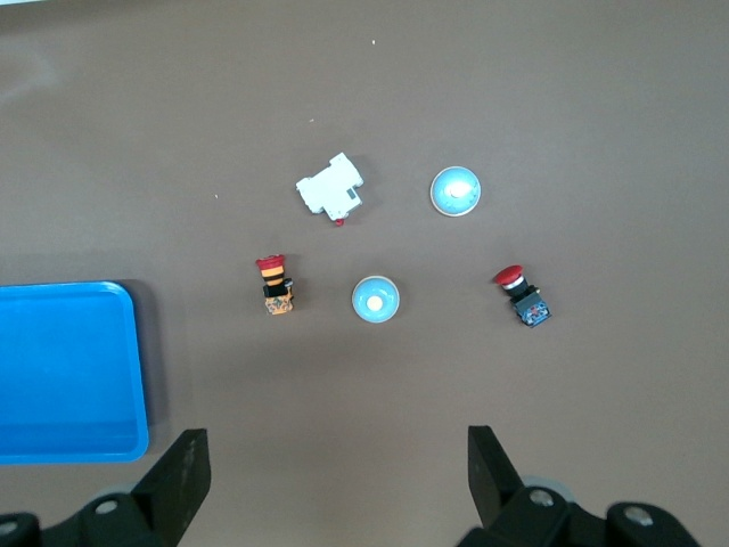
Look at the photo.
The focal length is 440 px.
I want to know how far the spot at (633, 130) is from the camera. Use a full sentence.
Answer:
From the lens, the spot at (633, 130) is about 55.8 centimeters away.
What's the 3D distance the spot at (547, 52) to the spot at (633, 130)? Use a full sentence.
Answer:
From the spot at (547, 52) to the spot at (633, 130) it is 14.8 centimeters.
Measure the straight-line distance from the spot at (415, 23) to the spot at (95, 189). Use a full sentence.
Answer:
Taking depth into account, the spot at (415, 23) and the spot at (95, 189) are 49.6 centimeters apart.
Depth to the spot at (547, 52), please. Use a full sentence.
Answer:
The spot at (547, 52) sits 55.6 centimeters from the camera.
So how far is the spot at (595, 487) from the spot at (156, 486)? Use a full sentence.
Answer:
Between the spot at (595, 487) and the spot at (156, 486), the distance is 67.2 centimeters.
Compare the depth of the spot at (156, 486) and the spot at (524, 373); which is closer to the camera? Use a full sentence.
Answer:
Weighing the spot at (156, 486) against the spot at (524, 373) for camera distance, the nearer is the spot at (156, 486).
